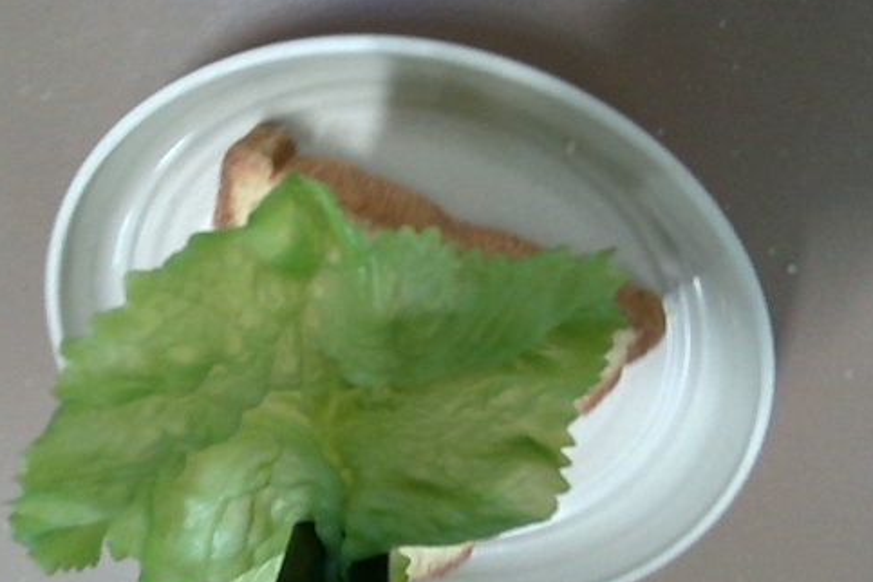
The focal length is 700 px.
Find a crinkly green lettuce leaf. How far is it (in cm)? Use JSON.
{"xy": [380, 385], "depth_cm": 14.6}
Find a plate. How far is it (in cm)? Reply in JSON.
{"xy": [517, 150], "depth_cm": 16.8}
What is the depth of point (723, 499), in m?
0.198
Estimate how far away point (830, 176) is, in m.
0.165
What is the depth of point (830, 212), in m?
0.170
